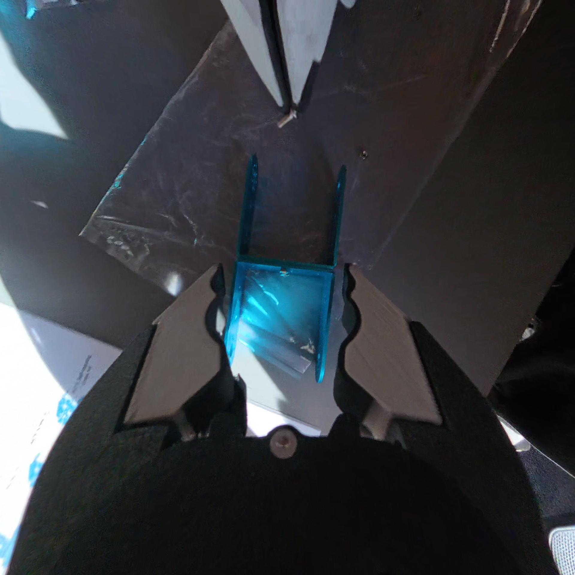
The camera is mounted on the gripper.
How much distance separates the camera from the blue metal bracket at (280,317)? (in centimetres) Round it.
16
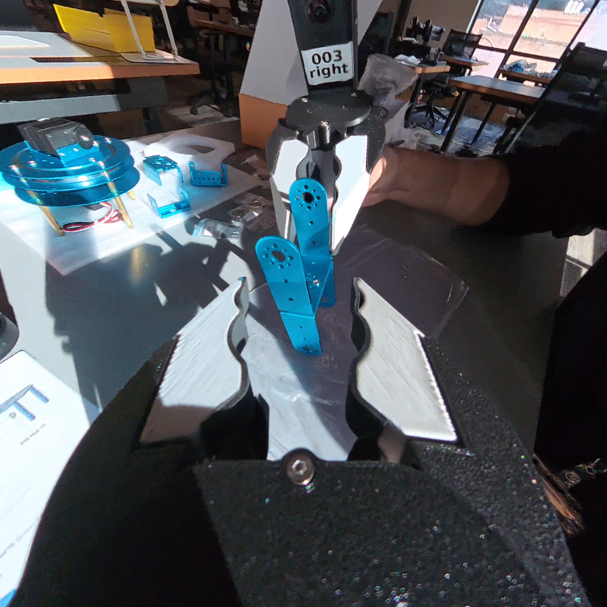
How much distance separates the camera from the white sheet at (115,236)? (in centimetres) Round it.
31
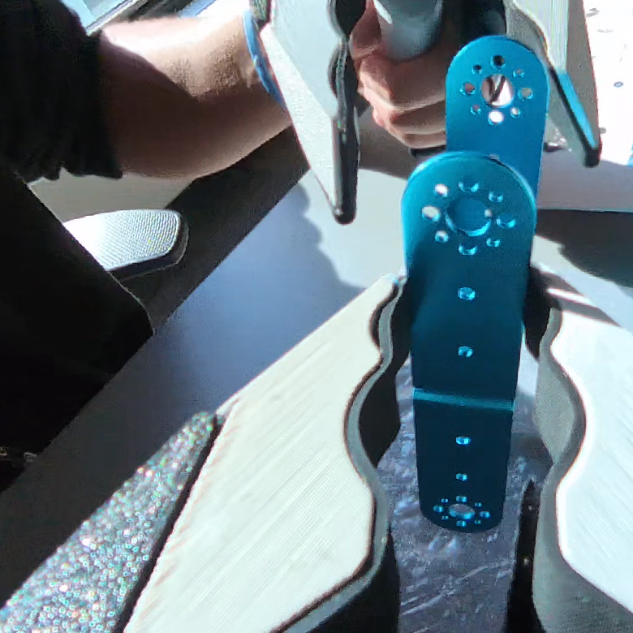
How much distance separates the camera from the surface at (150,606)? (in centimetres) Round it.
7
